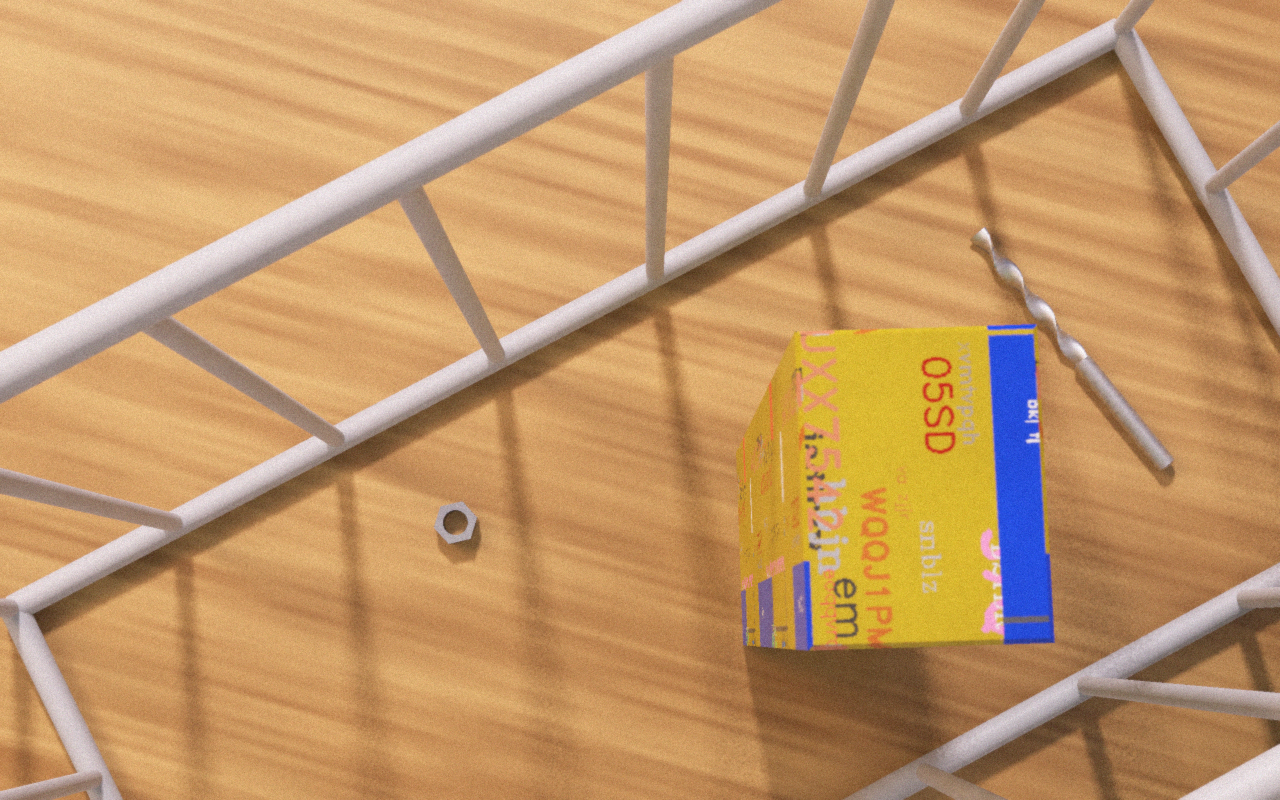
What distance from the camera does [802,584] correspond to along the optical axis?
0.297 meters

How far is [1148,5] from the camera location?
47.5 centimetres

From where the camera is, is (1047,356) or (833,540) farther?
(1047,356)

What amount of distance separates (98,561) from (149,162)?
0.341 ft

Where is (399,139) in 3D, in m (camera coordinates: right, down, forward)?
(-0.062, -0.067, 0.504)

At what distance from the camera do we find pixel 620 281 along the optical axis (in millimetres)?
492

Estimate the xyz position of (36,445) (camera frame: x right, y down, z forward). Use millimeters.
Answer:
(-153, 12, 495)

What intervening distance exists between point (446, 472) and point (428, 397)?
0.79 inches

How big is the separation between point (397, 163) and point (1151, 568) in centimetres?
26.8

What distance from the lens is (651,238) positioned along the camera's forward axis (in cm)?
44.1

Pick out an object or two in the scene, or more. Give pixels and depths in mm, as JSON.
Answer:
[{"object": "box", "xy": [897, 493], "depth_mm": 294}, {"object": "nut", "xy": [443, 516], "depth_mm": 487}]

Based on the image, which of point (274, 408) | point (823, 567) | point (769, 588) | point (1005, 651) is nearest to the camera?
point (823, 567)

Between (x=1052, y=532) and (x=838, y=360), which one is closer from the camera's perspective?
(x=838, y=360)

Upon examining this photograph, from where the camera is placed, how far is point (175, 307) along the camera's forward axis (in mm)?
294

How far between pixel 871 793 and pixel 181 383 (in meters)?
0.202

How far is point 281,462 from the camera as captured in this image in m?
0.486

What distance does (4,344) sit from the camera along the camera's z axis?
498 millimetres

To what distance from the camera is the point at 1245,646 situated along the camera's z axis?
1.600ft
